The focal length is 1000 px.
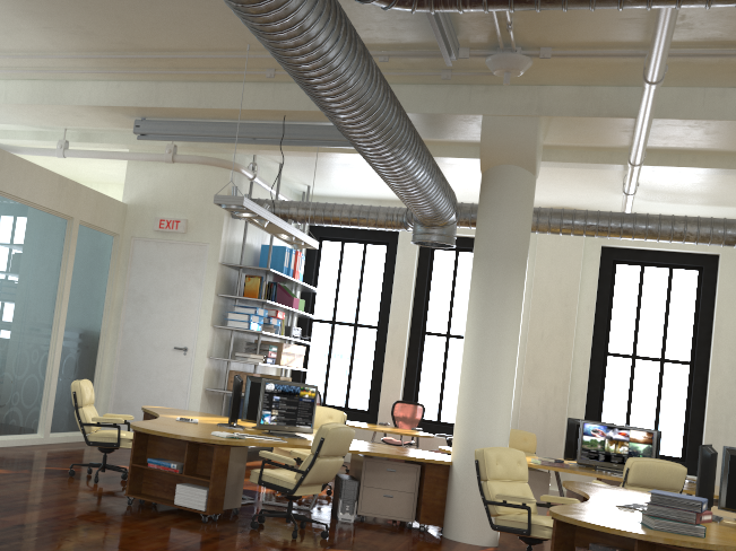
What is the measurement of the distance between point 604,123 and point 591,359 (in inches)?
282

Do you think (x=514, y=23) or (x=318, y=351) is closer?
(x=514, y=23)

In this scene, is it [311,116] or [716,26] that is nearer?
[716,26]

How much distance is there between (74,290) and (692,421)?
9.39 meters

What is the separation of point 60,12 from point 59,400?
601cm

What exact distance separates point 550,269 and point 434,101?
22.3 feet

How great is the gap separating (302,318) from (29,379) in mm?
6365

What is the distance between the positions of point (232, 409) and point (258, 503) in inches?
42.4

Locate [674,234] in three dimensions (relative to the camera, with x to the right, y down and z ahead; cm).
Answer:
(338, -48, 1267)

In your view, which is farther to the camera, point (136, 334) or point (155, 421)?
point (136, 334)

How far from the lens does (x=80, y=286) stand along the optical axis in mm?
13398

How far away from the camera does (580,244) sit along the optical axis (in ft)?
54.7

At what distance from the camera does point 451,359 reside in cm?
2370

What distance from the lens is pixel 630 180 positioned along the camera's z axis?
481 inches

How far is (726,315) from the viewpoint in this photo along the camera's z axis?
1642 centimetres

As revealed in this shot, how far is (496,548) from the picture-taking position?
1021 cm

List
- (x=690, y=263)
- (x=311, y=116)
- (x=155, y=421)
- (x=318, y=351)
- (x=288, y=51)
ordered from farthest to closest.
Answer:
(x=318, y=351) > (x=690, y=263) > (x=311, y=116) > (x=155, y=421) > (x=288, y=51)

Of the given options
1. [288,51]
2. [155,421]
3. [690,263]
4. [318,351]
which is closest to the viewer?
[288,51]

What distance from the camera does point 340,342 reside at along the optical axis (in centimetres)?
2335

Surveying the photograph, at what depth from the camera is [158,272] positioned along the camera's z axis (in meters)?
14.3

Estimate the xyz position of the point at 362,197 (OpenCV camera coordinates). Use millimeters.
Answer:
(-117, -1325, 17402)

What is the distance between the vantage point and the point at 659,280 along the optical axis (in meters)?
24.3

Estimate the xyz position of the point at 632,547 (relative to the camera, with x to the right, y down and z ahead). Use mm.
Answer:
(1667, 1778, 7208)
